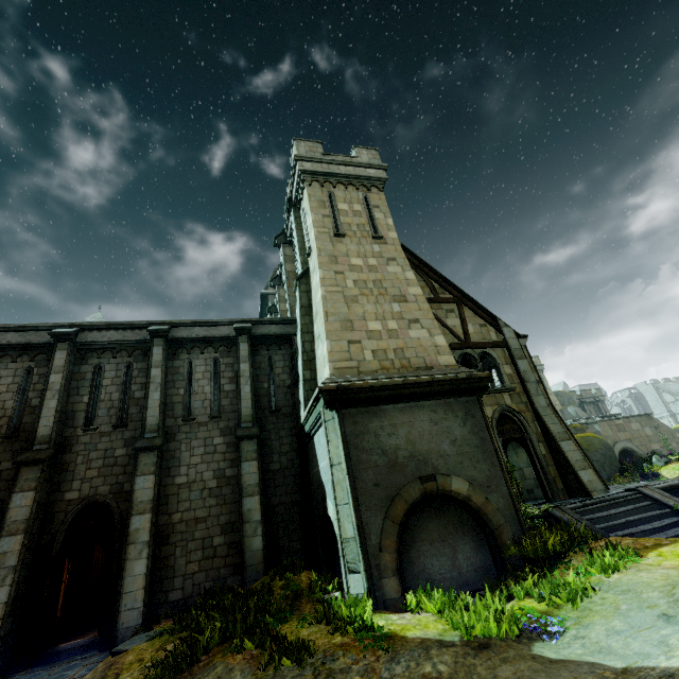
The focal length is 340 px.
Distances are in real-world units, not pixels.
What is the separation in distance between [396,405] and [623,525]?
301 inches

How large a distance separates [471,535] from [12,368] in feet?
52.7

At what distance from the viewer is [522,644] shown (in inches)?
194

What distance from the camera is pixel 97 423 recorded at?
475 inches

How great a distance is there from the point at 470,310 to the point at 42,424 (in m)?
17.2

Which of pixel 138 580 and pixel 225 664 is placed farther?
pixel 138 580

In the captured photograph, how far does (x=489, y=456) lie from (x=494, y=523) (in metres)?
1.64

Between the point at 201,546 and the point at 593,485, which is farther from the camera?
the point at 593,485

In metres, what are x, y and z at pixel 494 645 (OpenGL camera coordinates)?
(2.24, -4.41, -4.89)

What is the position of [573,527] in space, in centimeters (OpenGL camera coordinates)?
(625, -503, -907)

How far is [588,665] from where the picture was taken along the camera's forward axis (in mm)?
4207

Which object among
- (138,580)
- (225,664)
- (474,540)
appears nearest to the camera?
(225,664)

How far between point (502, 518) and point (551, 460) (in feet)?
20.1

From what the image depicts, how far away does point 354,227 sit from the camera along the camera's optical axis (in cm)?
1356

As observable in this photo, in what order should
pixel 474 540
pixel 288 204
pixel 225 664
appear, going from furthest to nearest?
pixel 288 204 > pixel 474 540 > pixel 225 664

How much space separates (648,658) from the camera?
401 cm

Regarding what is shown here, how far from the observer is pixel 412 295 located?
485 inches

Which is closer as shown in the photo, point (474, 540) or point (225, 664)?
point (225, 664)

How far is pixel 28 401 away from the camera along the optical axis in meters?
11.9

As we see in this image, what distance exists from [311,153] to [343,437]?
12.3 m

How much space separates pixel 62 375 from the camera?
1212 cm

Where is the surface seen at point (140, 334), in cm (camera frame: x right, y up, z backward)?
(-803, 19, -1370)

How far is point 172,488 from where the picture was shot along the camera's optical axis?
11.5 m
